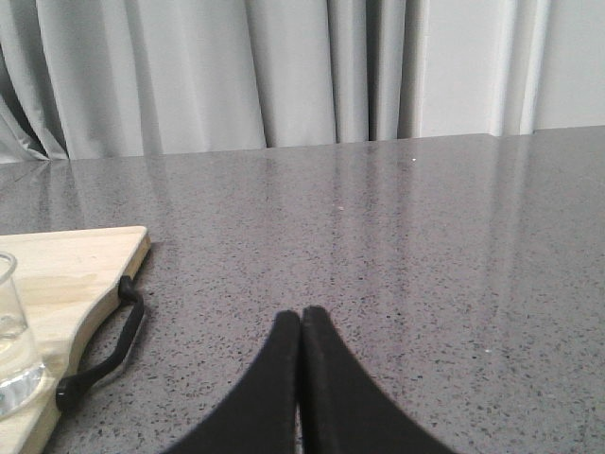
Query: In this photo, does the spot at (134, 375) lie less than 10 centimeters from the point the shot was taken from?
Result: No.
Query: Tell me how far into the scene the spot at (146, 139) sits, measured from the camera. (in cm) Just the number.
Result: 71.8
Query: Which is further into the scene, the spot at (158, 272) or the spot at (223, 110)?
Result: spot at (223, 110)
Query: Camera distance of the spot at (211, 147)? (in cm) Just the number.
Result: 70.9
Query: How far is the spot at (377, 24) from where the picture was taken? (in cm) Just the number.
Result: 68.2
